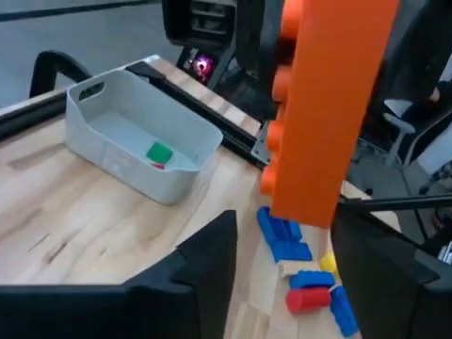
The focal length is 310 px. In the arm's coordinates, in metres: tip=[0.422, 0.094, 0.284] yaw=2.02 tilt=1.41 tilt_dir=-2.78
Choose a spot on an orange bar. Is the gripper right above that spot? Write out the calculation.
Orange bar: pixel (328, 104)
Spot straight below the gripper: (283, 225)
Offset right in the picture ≈ -0.014 m (as if seen from straight overhead; perspective puts the point's pixel right of the landing spot)
Offset up in the picture ≈ -0.003 m
Picture right, in the arm's axes = (cos(yaw), sin(yaw)) = (cos(2.02), sin(2.02)) = (-0.434, 0.901)
Picture up, in the arm's axes = (-sin(yaw), cos(yaw)) = (-0.901, -0.434)
Move = offset right × picture right + offset up × picture up = -0.014 × (-0.434, 0.901) + (-0.003) × (-0.901, -0.434) = (0.009, -0.011) m
New position = tip + move = (0.422, 0.094) + (0.009, -0.011) = (0.431, 0.083) m
Distance to move = √(0.009² + (-0.011)²) = 0.014 m
Lined up (within 0.02 m)? 0.014 < 0.02, so yes
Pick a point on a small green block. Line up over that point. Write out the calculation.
Small green block: pixel (159, 152)
Spot straight below the gripper: (283, 225)
Offset right in the picture ≈ -0.074 m
Offset up in the picture ≈ 0.351 m
Picture right, in the arm's axes = (cos(yaw), sin(yaw)) = (cos(2.02), sin(2.02)) = (-0.434, 0.901)
Picture up, in the arm's axes = (-sin(yaw), cos(yaw)) = (-0.901, -0.434)
Move = offset right × picture right + offset up × picture up = -0.074 × (-0.434, 0.901) + 0.351 × (-0.901, -0.434) = (-0.284, -0.219) m
New position = tip + move = (0.422, 0.094) + (-0.284, -0.219) = (0.138, -0.125) m
Distance to move = √((-0.284)² + (-0.219)²) = 0.359 m
Already lined up (within 0.02 m)? 0.359 ≥ 0.02, so no
